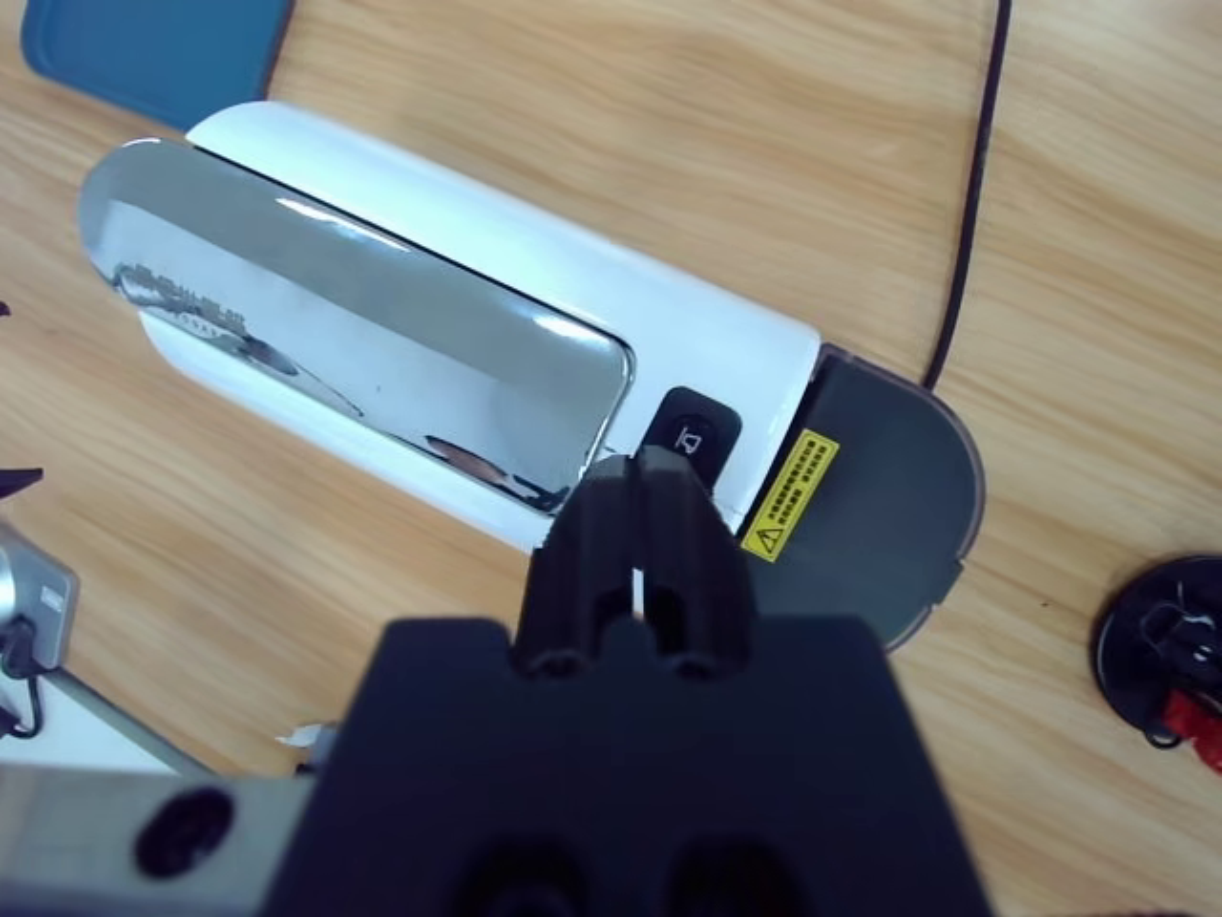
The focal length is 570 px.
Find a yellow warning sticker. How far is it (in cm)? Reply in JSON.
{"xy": [812, 453], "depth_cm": 18.4}
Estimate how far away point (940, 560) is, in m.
0.18
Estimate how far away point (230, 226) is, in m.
0.15
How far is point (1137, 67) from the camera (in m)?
0.28
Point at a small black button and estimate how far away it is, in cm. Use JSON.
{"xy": [694, 425], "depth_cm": 13.7}
